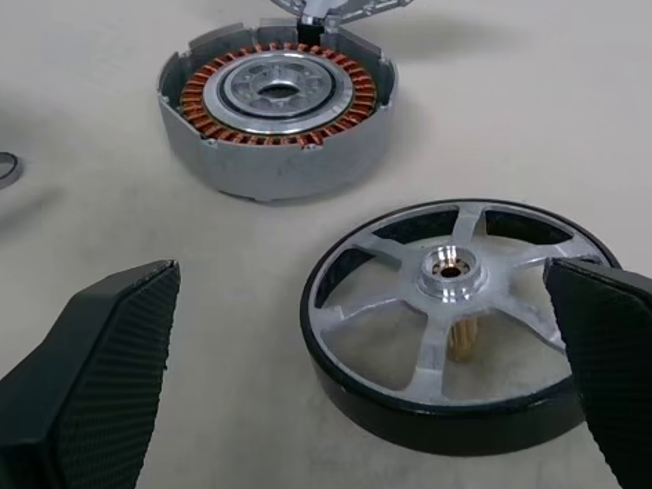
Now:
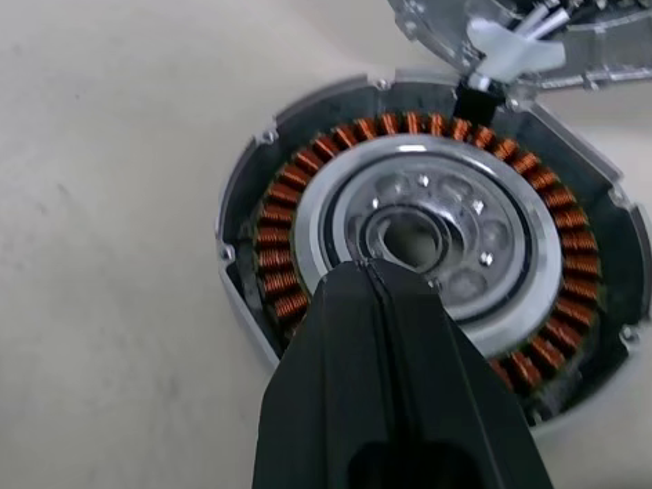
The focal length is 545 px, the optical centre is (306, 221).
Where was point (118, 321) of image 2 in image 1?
[75, 175]
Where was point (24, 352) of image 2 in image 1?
[12, 195]
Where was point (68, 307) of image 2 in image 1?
[41, 172]
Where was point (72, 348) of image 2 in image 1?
[44, 190]
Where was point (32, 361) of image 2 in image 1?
[18, 198]
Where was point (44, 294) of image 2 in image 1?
[25, 168]
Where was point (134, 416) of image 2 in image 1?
[86, 217]
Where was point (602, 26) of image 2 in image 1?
out of view
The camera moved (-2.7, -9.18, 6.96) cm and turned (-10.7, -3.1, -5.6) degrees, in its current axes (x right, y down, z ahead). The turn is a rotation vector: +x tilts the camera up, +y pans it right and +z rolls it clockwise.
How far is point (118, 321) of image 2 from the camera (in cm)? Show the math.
Match in image 1: (75, 175)
Lens distortion: small
Without the rotation = (75, 175) rotated by (10.7, 3.1, 5.6) degrees = (112, 50)
Parallax in y = 50 - 321 = -271 px
Pixels from centre = 50 - 221 = -171 px
Depth = (focal length · move down - pixels from centre · move ahead) / parallax = (545 · (-9.18) - (-171) · 6.96) / (-271) = (-5003.1 - (-1190.16)) / (-271) = -3812.94 / (-271) = 14.1 cm
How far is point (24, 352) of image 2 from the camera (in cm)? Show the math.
Match in image 1: (12, 195)
Lens distortion: small
Without the rotation = (12, 195) rotated by (10.7, 3.1, 5.6) degrees = (49, 65)
Parallax in y = 65 - 352 = -287 px
Pixels from centre = 65 - 221 = -156 px
Depth = (focal length · move down - pixels from centre · move ahead) / parallax = (545 · (-9.18) - (-156) · 6.96) / (-287) = (-5003.1 - (-1085.76)) / (-287) = -3917.34 / (-287) = 13.6 cm
